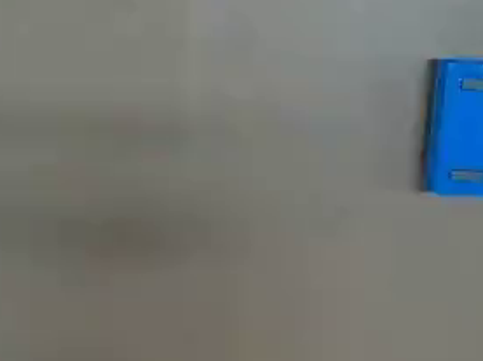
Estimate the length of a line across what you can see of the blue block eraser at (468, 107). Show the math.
True size ≈ 10.7 cm
Edges: (459, 194), (474, 59)
Size in the image = sqrt((474 - 459)^2 + (194 - 59)^2) = 136 px
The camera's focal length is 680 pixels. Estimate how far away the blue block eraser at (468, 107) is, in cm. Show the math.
Distance = focal length * true size / size in the image = 680 * 10.7 / 136 = 53.5 cm
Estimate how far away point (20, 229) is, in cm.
59.1
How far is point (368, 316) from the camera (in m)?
0.592
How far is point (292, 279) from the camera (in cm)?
58.9
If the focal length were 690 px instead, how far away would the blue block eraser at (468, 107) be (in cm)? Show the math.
Distance = focal length * true size / size in the image = 690 * 10.7 / 136 = 54.3 cm
